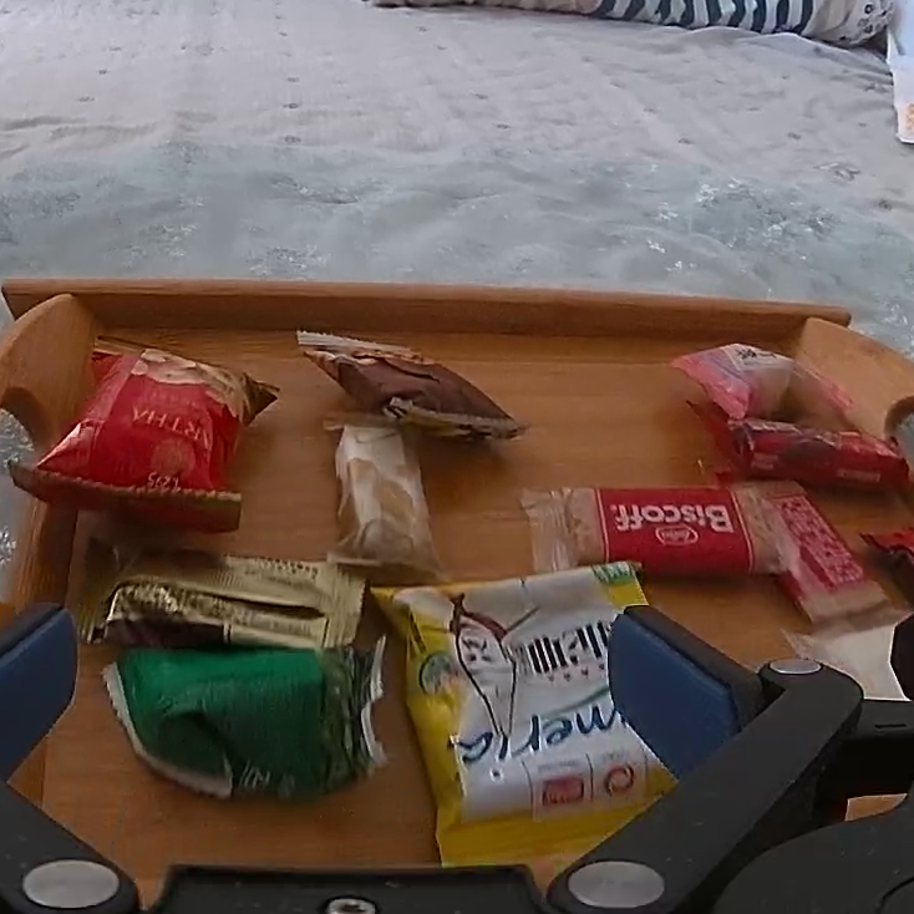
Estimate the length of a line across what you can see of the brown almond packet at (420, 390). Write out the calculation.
Real size ≈ 8.2 cm
Opposite edges: (301, 351), (525, 426)
Size in pixels = √((525 - 301)² + (426 - 351)²) = 236 px
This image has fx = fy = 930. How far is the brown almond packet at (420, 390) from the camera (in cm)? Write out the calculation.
Depth = focal length · real size / size in pixels = 930 · 8.2 / 236 = 32.3 cm
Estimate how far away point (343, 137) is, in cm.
60.2
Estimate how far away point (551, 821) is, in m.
0.19
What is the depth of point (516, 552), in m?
0.28
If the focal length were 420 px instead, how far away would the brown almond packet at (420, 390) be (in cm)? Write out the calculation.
Depth = focal length · real size / size in pixels = 420 · 8.2 / 236 = 14.6 cm
